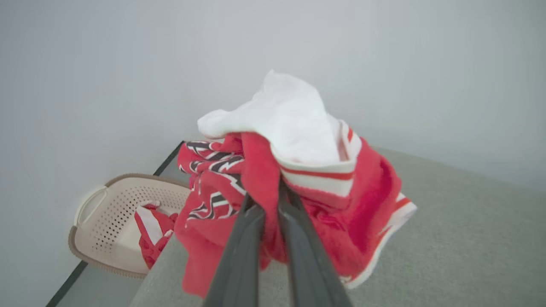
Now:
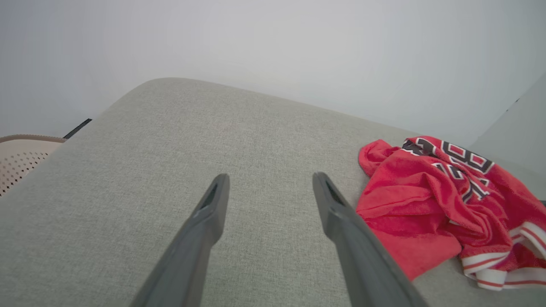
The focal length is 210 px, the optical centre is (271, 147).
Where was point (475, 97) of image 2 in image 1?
out of view
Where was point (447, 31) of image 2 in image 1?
out of view
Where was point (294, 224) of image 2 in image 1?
out of view
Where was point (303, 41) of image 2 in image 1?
[434, 84]
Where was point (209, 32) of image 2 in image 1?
[310, 73]
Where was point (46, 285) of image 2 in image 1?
out of view
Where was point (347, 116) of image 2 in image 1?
[497, 202]
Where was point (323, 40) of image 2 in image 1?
[465, 83]
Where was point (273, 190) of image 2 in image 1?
out of view
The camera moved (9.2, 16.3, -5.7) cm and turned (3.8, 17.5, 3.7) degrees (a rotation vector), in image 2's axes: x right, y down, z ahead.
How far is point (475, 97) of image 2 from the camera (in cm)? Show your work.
Match in image 1: out of view, so can't triangulate
Estimated depth: about 61.5 cm
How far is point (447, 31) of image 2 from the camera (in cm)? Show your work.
Match in image 1: out of view, so can't triangulate
Estimated depth: about 50.0 cm
